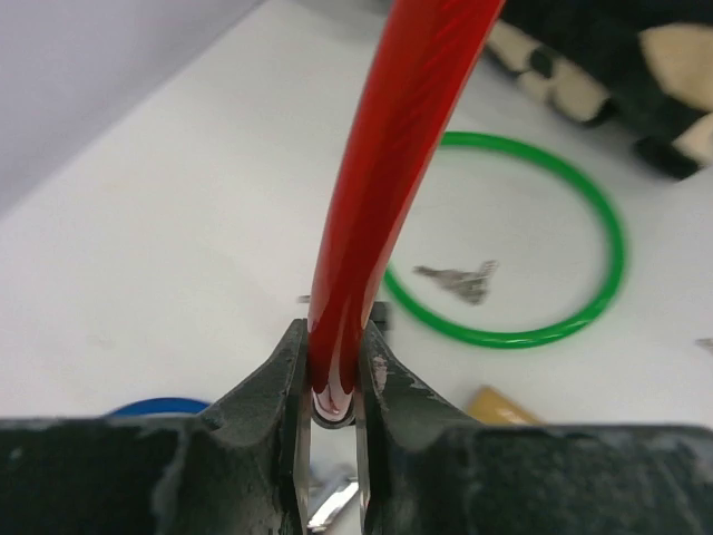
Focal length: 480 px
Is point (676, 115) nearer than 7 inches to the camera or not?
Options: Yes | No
No
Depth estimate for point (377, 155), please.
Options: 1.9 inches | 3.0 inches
3.0 inches
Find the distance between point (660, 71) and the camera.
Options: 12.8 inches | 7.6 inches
12.8 inches
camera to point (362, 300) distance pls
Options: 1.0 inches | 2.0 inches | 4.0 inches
4.0 inches
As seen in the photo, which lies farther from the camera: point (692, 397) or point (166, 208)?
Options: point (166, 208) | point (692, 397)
point (166, 208)
